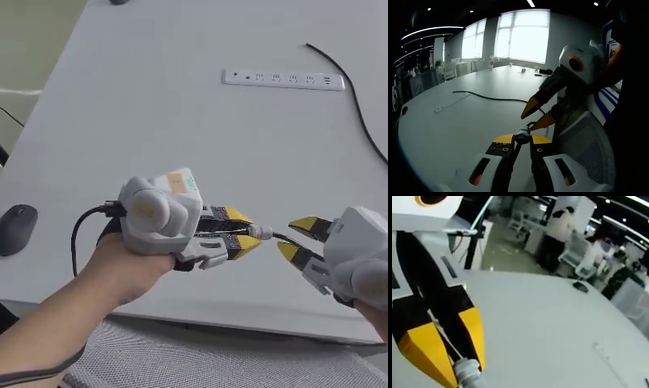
Is the surface at (501, 235) at less than 3 meters from the camera? -> no
What is the depth separation between the surface at (474, 197) and the surface at (549, 266), the farther of the two (m)? Leave out the unit. -> 2.9
What is the depth value of the surface at (527, 223) (m)? Leave out the unit. -> 4.4
Looking at this photo, what's the depth of the surface at (510, 230) (m)? Leave out the unit. -> 4.7
